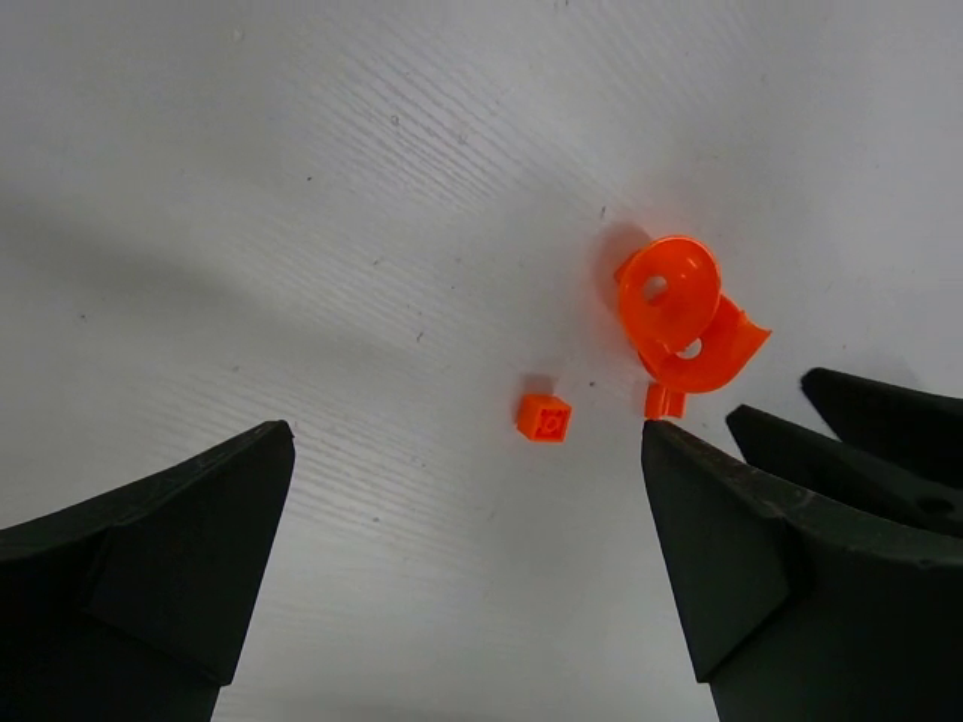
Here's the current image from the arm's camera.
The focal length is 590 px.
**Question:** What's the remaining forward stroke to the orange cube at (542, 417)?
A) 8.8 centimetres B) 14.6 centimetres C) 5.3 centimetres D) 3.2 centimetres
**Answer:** C

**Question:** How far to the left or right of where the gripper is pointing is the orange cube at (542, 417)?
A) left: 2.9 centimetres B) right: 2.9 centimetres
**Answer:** B

